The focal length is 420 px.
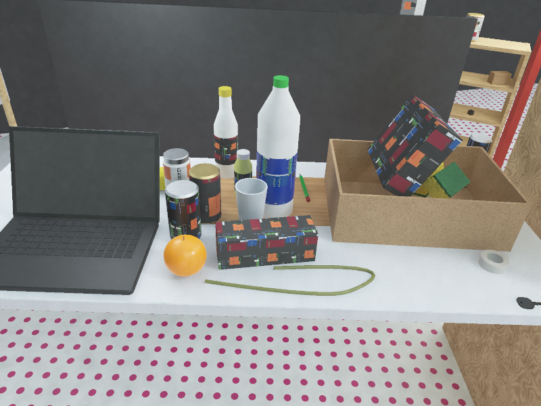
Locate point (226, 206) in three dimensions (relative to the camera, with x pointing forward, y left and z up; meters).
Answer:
(1.004, 0.105, -0.009)

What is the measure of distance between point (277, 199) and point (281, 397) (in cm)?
74.8

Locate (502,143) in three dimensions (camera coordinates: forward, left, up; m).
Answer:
(2.592, -1.413, 0.365)

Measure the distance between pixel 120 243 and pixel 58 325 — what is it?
911mm

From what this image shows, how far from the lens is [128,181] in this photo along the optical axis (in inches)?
35.86

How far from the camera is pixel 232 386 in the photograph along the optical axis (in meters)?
1.375

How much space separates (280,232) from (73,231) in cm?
43.6

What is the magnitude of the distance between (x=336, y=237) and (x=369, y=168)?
10.90 inches

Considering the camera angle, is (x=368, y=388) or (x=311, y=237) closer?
(x=311, y=237)

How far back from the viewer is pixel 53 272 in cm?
78.3

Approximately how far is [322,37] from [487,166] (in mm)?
638

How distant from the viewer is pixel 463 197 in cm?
107.8

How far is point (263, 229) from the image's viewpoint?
0.822 meters

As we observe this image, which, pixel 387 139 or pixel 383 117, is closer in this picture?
pixel 387 139

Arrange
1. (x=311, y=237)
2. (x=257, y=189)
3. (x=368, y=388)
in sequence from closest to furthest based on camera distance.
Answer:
(x=311, y=237) → (x=257, y=189) → (x=368, y=388)

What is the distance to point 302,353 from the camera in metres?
1.491

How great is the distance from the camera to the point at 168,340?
4.964 feet

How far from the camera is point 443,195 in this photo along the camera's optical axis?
87.3 cm

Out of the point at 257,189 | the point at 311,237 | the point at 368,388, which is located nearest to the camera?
the point at 311,237

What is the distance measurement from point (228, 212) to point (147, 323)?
80.8 cm

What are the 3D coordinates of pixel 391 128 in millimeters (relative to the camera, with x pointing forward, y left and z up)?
(972, -278, 171)

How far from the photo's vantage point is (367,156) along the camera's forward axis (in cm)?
107.7
